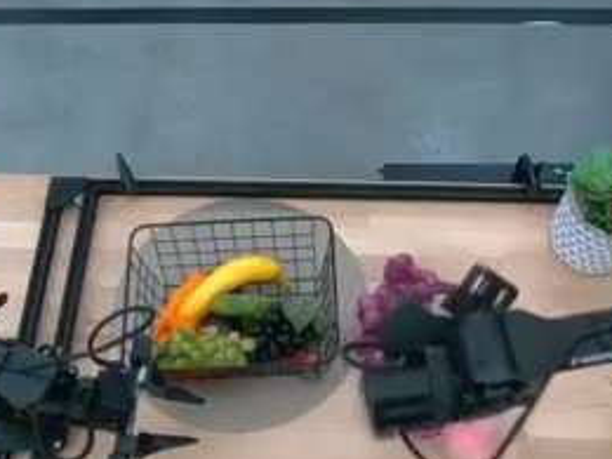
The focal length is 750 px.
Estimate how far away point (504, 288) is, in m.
0.765
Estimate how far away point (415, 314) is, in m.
0.743
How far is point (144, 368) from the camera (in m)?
0.913
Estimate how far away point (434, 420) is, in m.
0.681
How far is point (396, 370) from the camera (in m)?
0.684
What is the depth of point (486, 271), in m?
0.758
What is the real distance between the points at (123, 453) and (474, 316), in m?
0.447
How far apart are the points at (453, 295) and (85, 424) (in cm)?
44.9
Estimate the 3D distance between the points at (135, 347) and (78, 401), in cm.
9.0
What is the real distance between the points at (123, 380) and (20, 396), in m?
0.107
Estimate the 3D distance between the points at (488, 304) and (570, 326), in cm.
14.6
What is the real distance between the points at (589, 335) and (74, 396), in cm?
57.4
